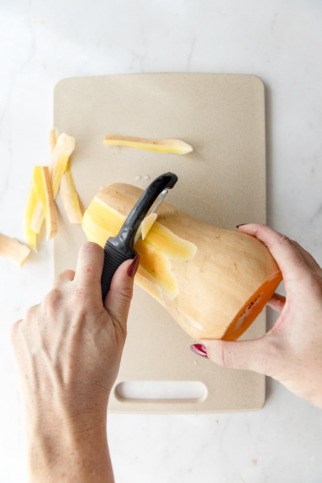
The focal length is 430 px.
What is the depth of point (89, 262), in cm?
35.5
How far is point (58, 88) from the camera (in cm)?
49.3
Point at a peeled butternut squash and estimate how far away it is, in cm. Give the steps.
Location: (192, 265)
Edge pixels: (92, 202), (262, 309)
Span in pixels = sqrt((262 - 92)**2 + (309 - 202)**2) = 201 px
Real span ~ 18.0 cm
Depth = focal length * real span / span in pixels = 430 * 18.0 / 201 = 38.5 cm
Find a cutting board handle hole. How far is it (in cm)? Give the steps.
Location: (161, 390)
Edge pixels: (115, 390), (206, 391)
Span in pixels = sqrt((206 - 115)**2 + (391 - 390)**2) = 91 px
Real span ~ 10.6 cm
Depth = focal length * real span / span in pixels = 430 * 10.6 / 91 = 50.1 cm
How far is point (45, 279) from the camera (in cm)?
50.5
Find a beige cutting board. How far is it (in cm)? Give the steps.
Location: (196, 192)
Edge pixels: (160, 76), (189, 411)
Span in pixels = sqrt((189 - 160)**2 + (411 - 76)**2) = 336 px
Real span ~ 38.0 cm
Depth = focal length * real span / span in pixels = 430 * 38.0 / 336 = 48.6 cm
